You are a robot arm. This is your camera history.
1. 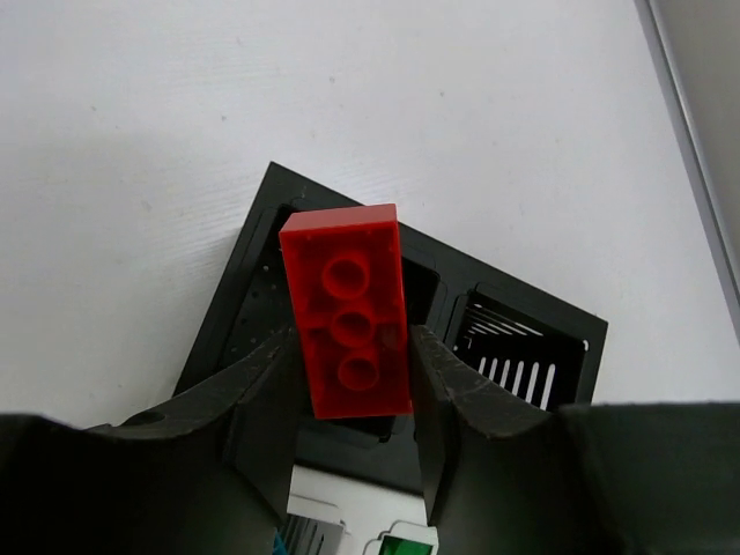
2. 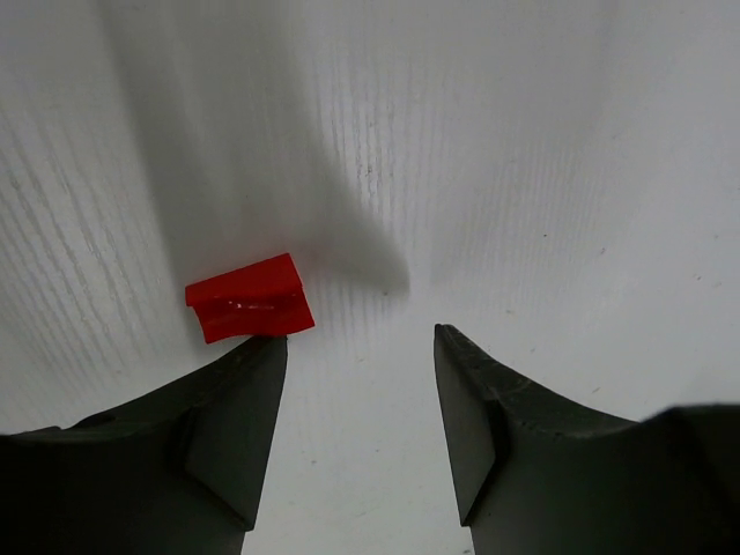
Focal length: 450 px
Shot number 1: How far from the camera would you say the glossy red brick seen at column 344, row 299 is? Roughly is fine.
127 mm
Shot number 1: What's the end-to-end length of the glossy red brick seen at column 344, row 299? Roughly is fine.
66 mm
